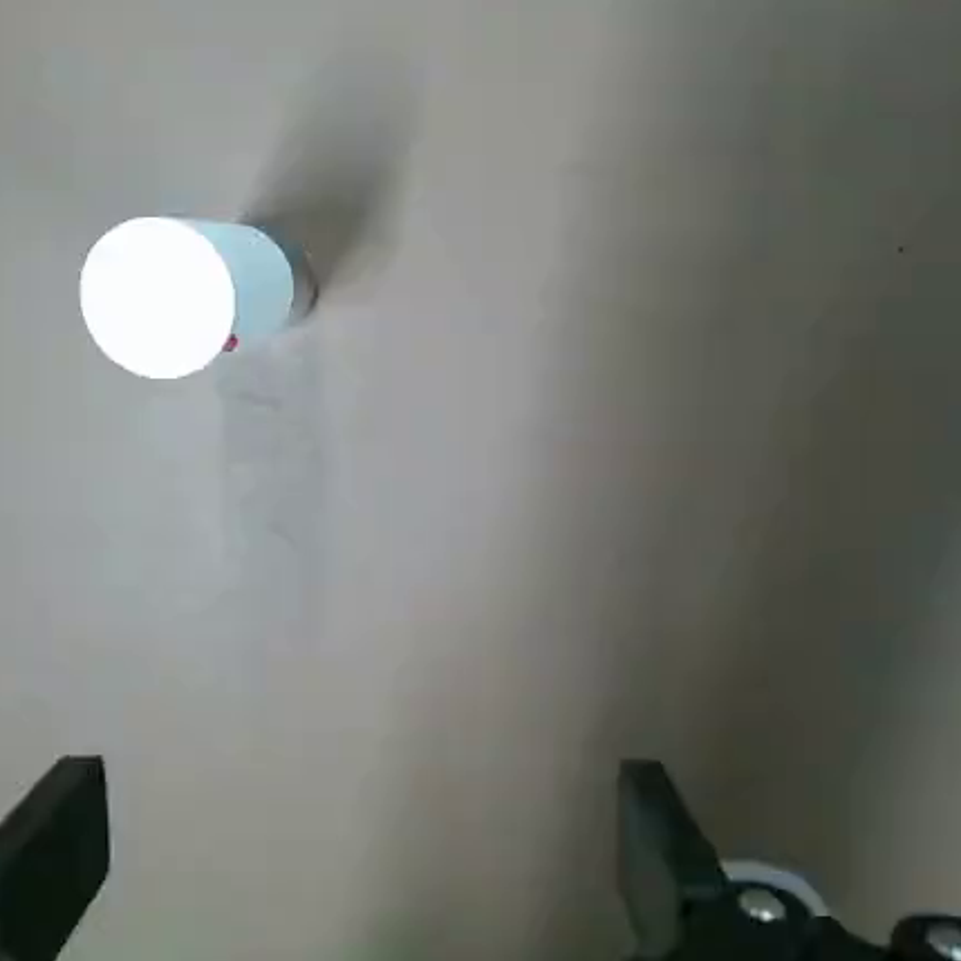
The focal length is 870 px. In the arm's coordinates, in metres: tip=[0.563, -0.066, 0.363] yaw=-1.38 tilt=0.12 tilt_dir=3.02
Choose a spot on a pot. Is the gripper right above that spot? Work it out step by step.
Pot: pixel (169, 292)
Spot straight below the gripper: (433, 427)
Gap right in the image ≈ -0.092 m
Gap up in the image ≈ 0.082 m
Image right, in the arm's axes = (cos(yaw), sin(yaw)) = (cos(-1.38), sin(-1.38)) = (0.190, -0.982)
Image up, in the arm's axes = (-sin(yaw), cos(yaw)) = (0.982, 0.190)
Move = gap right * image right + gap up * image up = -0.092 * (0.190, -0.982) + 0.082 * (0.982, 0.190) = (0.063, 0.106) m
Goal = tip + move = (0.563, -0.066) + (0.063, 0.106) = (0.626, 0.040) m
Distance to move = sqrt(0.063^2 + 0.106^2) = 0.123 m
Lined up (within 0.02 m)? 0.123 >= 0.02, so no
